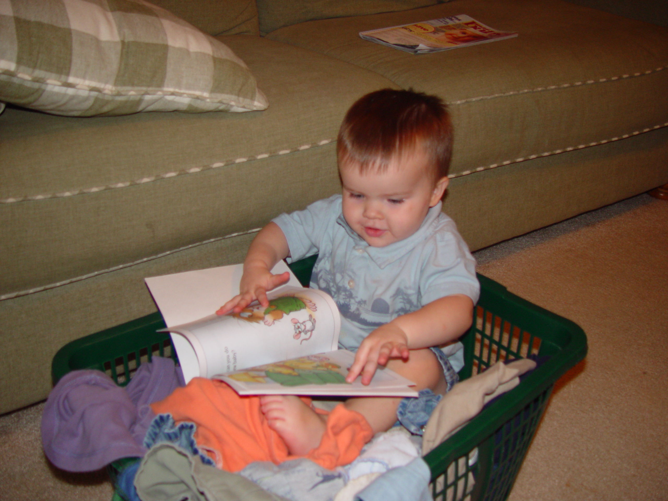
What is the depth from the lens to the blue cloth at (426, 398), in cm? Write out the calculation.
Edges: (447, 357), (406, 429)
Real size parallel to the image plane ≈ 10.0 cm
Apparent size = sqrt((447 - 406)^2 + (429 - 357)^2) = 83 px
Focal length ≈ 570 px
Distance from the camera = focal length * real size / apparent size = 570 * 10.0 / 83 = 68.7 cm
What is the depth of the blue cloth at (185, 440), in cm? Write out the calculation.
Edges: (143, 443), (214, 462)
Real size parallel to the image plane ≈ 7.3 cm
Apparent size = sqrt((214 - 143)^2 + (462 - 443)^2) = 73 px
Distance from the camera = focal length * real size / apparent size = 570 * 7.3 / 73 = 57.0 cm
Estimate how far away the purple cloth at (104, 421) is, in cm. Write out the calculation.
Edges: (56, 385), (184, 385)
Real size parallel to the image plane ≈ 12.8 cm
Apparent size = 184 - 56 = 128 px
Distance from the camera = focal length * real size / apparent size = 570 * 12.8 / 128 = 57.0 cm
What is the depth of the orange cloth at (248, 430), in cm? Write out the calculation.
Edges: (152, 406), (361, 448)
Real size parallel to the image plane ≈ 23.5 cm
Apparent size = sqrt((361 - 152)^2 + (448 - 406)^2) = 213 px
Distance from the camera = focal length * real size / apparent size = 570 * 23.5 / 213 = 62.9 cm
